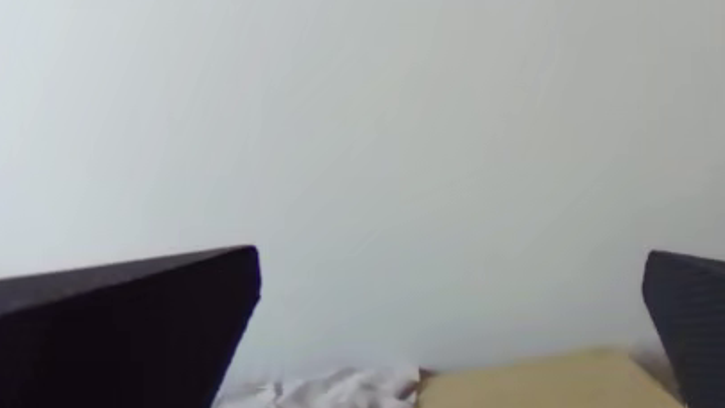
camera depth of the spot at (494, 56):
0.58 m
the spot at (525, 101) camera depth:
0.59 m
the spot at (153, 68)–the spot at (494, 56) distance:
0.34 m
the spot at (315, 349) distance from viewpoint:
0.63 m
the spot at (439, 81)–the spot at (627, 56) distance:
0.20 m
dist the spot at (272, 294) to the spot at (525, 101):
0.32 m
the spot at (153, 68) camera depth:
0.58 m
